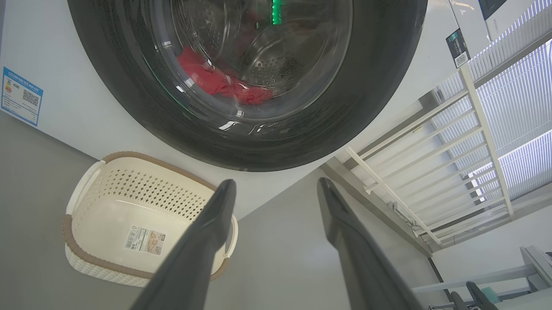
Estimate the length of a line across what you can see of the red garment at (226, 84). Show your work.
Actual size ≈ 16.9 cm
Edges: (177, 58), (260, 103)
Apparent size = √((260 − 177)² + (103 − 58)²) = 94 px
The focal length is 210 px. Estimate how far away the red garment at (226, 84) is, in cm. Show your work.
Depth = focal length × actual size ÷ apparent size = 210 × 16.9 ÷ 94 = 37.8 cm
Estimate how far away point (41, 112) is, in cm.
39.0
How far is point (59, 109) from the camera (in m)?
0.386
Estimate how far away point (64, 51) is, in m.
0.321
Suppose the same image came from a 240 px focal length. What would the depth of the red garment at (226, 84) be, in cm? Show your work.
Depth = focal length × actual size ÷ apparent size = 240 × 16.9 ÷ 94 = 43.1 cm
